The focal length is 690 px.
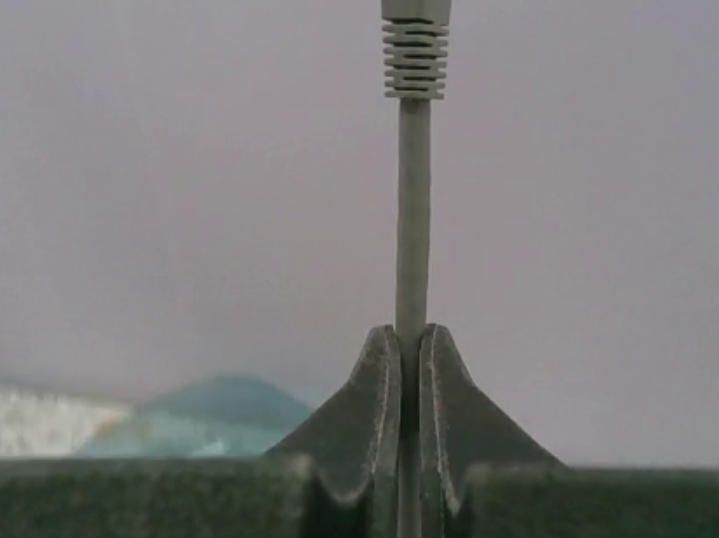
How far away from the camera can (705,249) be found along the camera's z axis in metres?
0.600

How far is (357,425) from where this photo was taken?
3.56 inches

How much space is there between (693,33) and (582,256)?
0.221 m

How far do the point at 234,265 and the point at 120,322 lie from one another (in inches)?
7.81

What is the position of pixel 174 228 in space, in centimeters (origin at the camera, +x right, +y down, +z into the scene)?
(-20.6, -4.5, 78.7)

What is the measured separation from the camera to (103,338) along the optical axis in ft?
2.971

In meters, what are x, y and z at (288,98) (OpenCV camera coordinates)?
(-0.068, -0.165, 0.668)

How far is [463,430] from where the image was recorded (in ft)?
0.286

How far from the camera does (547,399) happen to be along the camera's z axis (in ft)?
2.392

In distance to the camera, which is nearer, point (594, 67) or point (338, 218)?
point (594, 67)

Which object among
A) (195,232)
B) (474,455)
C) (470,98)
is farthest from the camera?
(195,232)

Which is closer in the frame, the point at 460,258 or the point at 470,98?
the point at 470,98

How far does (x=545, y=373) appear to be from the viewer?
0.715 metres

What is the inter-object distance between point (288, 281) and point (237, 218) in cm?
8.8

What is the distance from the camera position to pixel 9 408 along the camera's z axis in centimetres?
94.7

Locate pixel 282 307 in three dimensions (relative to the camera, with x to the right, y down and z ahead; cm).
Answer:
(-8.5, 4.3, 78.8)

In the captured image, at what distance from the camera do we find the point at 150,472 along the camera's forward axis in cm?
3.6

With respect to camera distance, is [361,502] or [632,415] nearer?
[361,502]

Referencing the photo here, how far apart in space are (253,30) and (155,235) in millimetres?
274

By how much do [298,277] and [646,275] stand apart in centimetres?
36.4

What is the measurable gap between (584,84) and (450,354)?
0.513 meters

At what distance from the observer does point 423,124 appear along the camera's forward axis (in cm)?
13.0

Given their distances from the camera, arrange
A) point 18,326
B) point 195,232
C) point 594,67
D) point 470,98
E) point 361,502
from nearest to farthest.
point 361,502 → point 594,67 → point 470,98 → point 195,232 → point 18,326
